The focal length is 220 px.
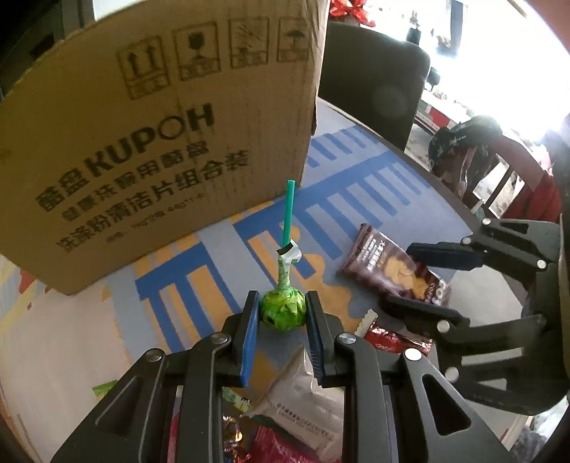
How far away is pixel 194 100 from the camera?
7.2 centimetres

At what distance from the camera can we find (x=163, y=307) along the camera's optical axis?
0.124m

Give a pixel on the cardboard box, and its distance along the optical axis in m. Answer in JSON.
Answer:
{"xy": [160, 142], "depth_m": 0.080}

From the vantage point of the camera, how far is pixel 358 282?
5.36 inches

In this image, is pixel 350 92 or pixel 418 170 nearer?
pixel 418 170

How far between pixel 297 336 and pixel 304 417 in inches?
1.98

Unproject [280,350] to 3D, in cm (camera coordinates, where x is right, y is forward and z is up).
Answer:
(-0.1, 11.5, -6.3)

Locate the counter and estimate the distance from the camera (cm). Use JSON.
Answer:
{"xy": [374, 178], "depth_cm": 18.5}

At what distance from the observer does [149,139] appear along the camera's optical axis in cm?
7.4

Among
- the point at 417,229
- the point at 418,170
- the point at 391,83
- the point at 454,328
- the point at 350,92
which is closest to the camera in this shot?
the point at 454,328

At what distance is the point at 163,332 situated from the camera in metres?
0.116

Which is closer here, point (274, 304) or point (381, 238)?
point (274, 304)

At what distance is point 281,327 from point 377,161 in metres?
0.183

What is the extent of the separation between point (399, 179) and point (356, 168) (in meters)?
0.046

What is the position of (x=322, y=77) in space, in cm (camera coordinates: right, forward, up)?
(11.8, 49.9, 47.9)

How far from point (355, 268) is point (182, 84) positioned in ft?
0.433

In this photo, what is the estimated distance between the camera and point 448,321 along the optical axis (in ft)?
0.276

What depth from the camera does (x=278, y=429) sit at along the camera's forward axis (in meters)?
0.085

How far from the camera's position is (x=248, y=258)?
0.143 meters
